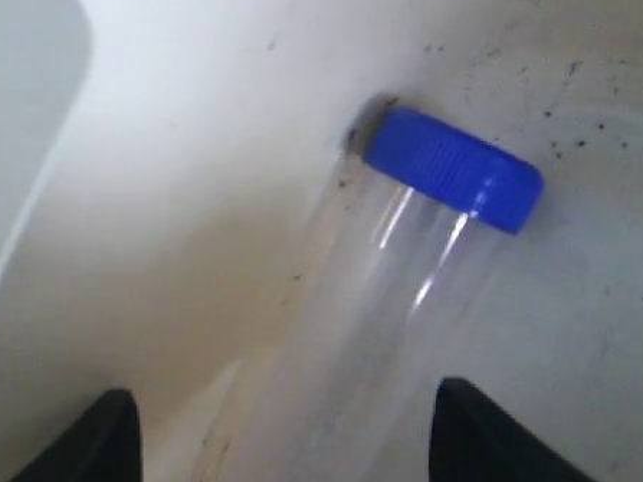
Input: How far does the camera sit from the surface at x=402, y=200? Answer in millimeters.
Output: 158 mm
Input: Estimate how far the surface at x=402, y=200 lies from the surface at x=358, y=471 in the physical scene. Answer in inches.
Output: 2.4 in
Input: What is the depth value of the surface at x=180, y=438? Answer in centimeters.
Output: 14.9 cm
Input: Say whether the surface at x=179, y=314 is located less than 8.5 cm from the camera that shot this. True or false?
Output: False
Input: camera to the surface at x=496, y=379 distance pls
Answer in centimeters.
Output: 15.0 cm
